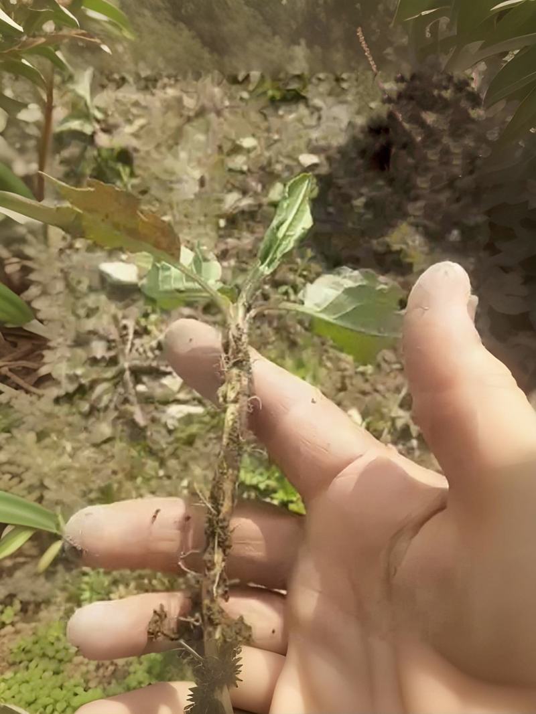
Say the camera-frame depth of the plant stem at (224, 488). 26.8 cm.
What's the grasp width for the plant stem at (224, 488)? Probably around 0.7 cm.
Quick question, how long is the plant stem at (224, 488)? Around 13.0 cm, longest side.
